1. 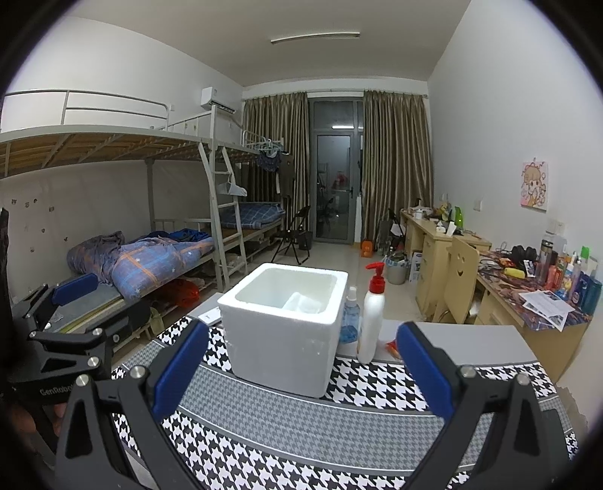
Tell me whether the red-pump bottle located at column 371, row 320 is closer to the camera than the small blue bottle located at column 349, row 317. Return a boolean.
true
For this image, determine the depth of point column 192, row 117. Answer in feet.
5.9 ft
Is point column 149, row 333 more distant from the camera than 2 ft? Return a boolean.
true
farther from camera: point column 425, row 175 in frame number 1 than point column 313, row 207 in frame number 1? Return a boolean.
false
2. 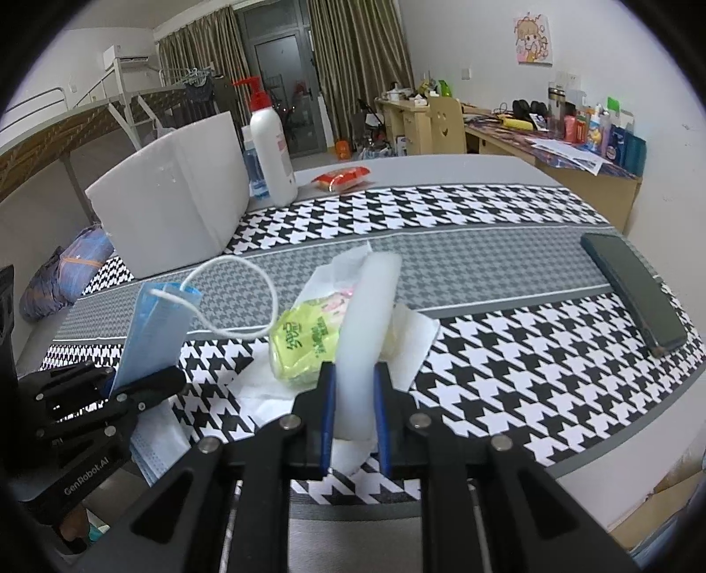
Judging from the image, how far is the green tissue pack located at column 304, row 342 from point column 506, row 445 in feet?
0.4 ft
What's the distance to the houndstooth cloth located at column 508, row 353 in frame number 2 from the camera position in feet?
0.5 ft
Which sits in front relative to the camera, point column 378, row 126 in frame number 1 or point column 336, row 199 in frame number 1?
point column 378, row 126 in frame number 1
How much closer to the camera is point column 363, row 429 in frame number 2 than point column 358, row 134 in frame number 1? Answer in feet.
11.0 ft
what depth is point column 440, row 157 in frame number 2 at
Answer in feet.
1.5 ft
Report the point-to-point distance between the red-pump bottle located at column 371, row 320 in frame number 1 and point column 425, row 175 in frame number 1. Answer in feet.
12.0 ft
